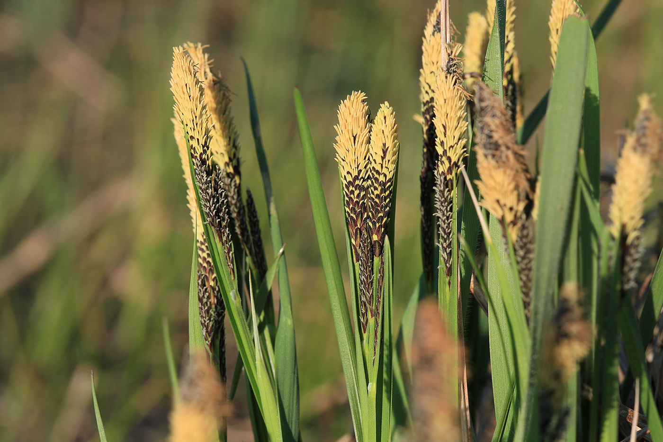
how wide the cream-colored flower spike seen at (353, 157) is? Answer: Somewhere near 0.4 centimetres.
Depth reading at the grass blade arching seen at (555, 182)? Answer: Maybe 7.0 centimetres.
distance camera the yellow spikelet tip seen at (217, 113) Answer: 9.2 centimetres.
